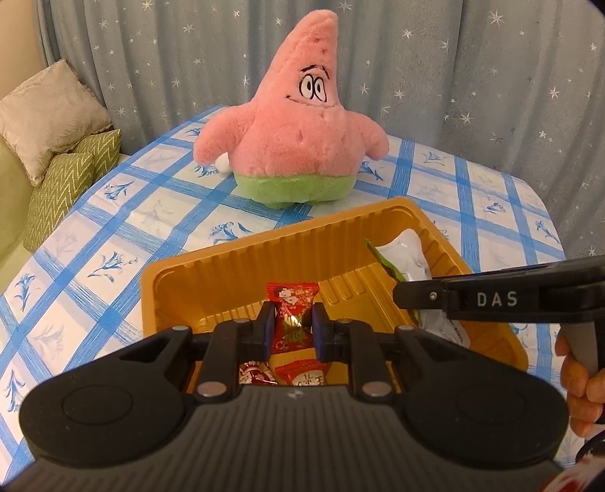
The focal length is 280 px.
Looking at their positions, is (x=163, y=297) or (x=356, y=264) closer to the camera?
(x=163, y=297)

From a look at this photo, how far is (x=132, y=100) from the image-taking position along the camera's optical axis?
0.82 meters

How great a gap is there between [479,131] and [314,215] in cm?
48.0

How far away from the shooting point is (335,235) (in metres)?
0.27

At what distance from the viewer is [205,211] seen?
14.43 inches

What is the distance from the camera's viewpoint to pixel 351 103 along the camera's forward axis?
24.10 inches

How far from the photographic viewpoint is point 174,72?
2.209 feet

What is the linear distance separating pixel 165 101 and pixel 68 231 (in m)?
0.58

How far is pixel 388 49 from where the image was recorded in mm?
436

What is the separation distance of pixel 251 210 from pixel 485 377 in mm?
341

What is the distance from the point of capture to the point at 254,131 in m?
0.28

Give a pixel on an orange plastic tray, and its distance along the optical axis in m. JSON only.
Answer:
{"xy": [212, 265], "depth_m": 0.236}

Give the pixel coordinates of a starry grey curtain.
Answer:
(453,76)

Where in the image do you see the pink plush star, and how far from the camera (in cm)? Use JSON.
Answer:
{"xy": [295, 139], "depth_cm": 27.8}

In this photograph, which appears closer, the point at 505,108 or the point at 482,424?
the point at 482,424

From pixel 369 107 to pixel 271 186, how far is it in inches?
15.44

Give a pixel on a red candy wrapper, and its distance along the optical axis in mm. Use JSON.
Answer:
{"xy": [291, 307], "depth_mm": 153}

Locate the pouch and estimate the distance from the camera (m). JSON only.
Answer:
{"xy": [404, 253], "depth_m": 0.202}

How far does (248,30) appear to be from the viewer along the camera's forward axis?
51.2 centimetres

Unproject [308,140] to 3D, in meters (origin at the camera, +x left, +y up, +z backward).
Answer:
(-0.014, 0.102, -0.278)

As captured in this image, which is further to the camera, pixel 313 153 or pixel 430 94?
pixel 430 94

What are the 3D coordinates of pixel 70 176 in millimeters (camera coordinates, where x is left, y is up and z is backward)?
(676, 191, -637)
